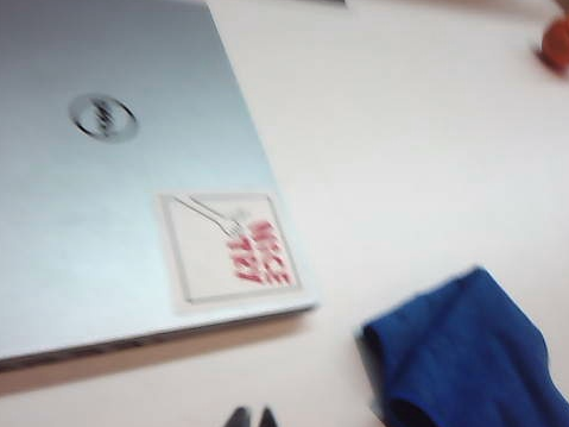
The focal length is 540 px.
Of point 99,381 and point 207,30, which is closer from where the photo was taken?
point 99,381

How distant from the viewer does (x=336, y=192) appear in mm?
450

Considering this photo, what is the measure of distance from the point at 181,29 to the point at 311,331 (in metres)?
0.29

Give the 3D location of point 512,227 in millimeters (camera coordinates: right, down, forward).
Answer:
(220, 14, 514)

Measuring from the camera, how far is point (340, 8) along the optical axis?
0.65m

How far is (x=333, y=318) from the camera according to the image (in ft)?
1.22

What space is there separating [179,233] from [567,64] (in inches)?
26.91

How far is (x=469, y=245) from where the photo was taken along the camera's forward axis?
474mm

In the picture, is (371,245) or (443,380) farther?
(371,245)

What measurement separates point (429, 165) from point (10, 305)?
1.261 feet

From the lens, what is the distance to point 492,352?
0.38 metres

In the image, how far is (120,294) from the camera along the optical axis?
30.2 centimetres

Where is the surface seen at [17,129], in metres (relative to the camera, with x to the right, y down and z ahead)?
(-0.166, -0.053, 0.345)

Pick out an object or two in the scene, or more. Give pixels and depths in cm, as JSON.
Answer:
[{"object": "laptop", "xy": [59, 164], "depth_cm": 34.0}, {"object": "rag", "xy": [480, 391], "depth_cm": 35.1}]

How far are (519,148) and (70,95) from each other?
0.48m

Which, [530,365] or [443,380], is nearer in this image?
[443,380]

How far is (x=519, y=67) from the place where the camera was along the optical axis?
746 millimetres

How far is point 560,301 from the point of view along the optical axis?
0.47 meters
